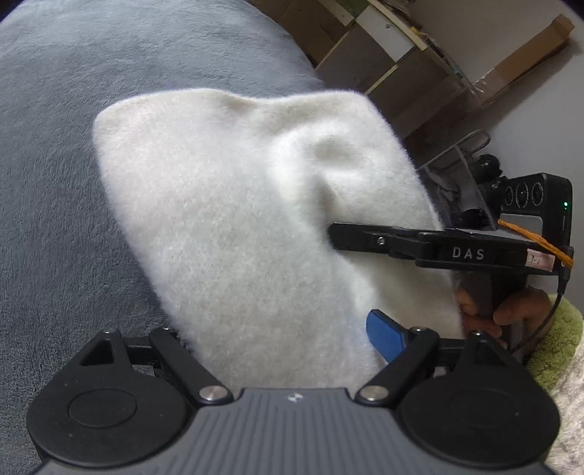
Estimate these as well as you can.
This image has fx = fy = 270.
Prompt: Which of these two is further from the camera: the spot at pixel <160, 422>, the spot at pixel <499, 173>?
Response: the spot at pixel <499, 173>

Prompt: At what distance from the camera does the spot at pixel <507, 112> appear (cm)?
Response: 80.4 centimetres

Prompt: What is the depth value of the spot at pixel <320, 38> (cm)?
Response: 115.6 centimetres

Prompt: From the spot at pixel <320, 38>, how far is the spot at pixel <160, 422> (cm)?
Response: 163.8 centimetres

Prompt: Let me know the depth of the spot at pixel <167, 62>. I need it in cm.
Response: 27.4 centimetres

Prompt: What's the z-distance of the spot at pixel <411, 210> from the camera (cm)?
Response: 19.4 centimetres

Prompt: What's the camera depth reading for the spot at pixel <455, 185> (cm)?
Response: 105.1 centimetres

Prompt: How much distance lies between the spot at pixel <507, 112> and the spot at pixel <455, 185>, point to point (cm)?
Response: 45.3 centimetres

